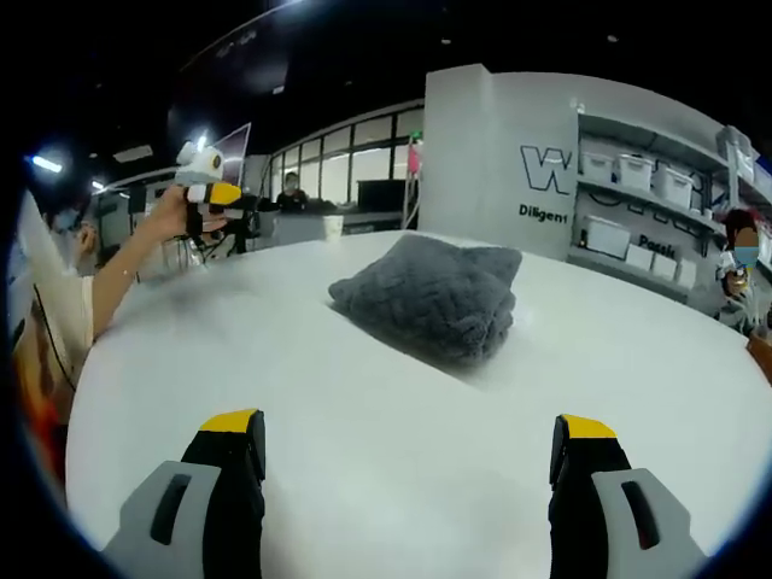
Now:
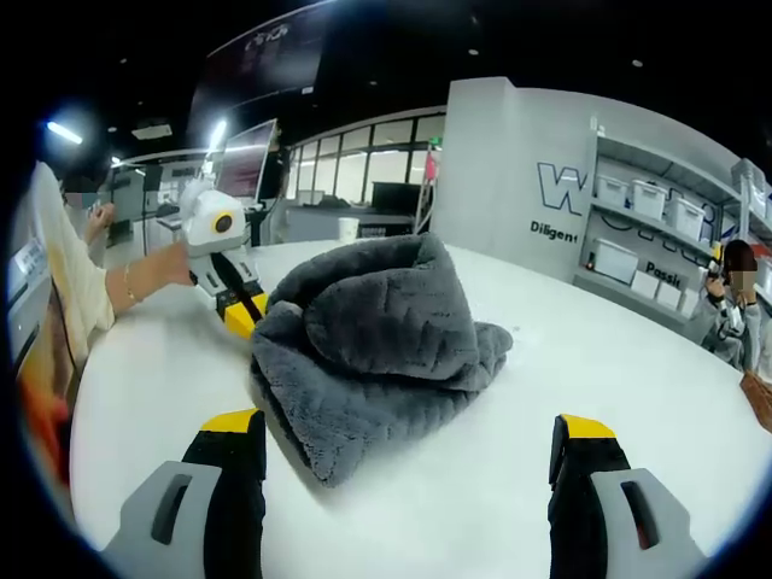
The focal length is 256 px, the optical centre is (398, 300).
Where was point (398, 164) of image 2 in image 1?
[381, 161]
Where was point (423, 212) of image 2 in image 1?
[411, 206]
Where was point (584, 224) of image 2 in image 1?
[572, 203]
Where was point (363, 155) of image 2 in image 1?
[346, 155]
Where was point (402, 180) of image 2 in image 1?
[386, 176]
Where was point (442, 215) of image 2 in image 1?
[429, 207]
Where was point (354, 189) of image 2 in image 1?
[339, 191]
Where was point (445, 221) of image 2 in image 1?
[433, 213]
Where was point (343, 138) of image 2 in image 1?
[324, 140]
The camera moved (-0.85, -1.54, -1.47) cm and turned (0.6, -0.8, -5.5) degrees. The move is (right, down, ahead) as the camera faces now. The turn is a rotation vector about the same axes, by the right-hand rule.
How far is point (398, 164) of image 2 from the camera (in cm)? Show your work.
Match in image 1: (381, 161)
Lens distortion: too large to triangulate
Depth ≈ 376.3 cm
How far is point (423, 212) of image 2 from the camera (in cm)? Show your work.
Match in image 1: (411, 206)
Lens distortion: small
Without the rotation = (411, 206) rotated by (-0.6, 0.8, 5.5) degrees = (423, 211)
Parallax in y = 211 − 212 = -1 px, too small to triangulate
Depth ≈ 277.2 cm
